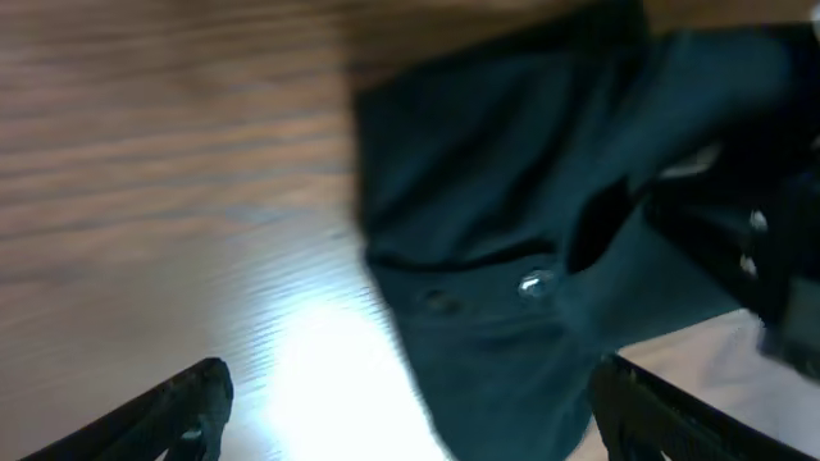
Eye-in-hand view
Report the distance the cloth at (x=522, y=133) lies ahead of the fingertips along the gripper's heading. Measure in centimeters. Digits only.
13.5
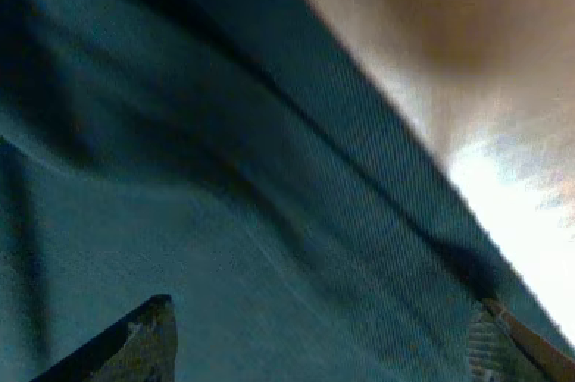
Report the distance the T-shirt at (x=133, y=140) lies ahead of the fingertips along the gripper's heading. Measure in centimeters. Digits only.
4.0
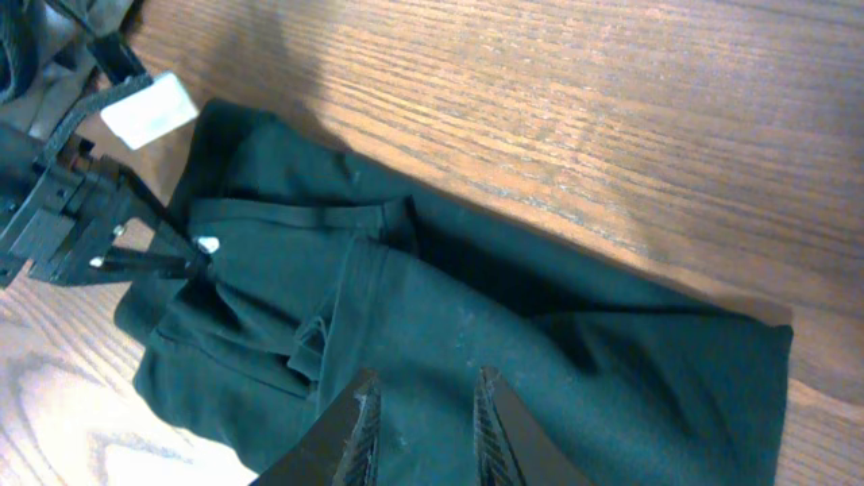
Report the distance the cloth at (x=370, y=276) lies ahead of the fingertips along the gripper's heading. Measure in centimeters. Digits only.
14.7
